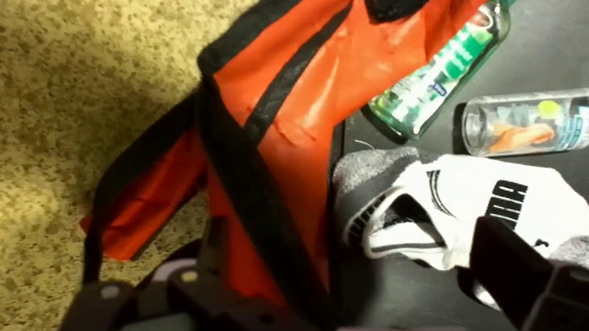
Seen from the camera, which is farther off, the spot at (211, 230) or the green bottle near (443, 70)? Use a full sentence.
Comparing the spot at (211, 230) with the green bottle near (443, 70), the object at greater depth is the green bottle near (443, 70).

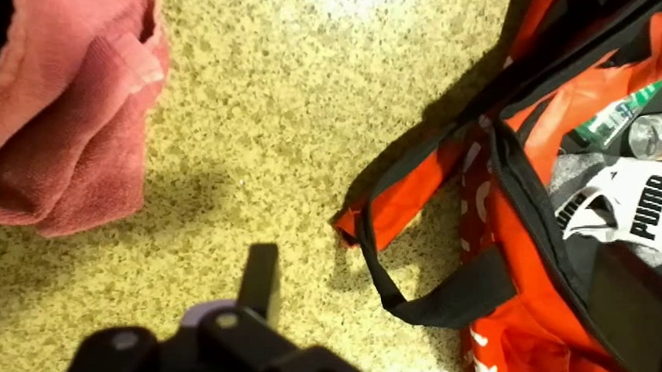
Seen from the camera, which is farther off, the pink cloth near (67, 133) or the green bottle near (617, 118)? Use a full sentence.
Comparing the pink cloth near (67, 133) with the green bottle near (617, 118), the object at greater depth is the green bottle.

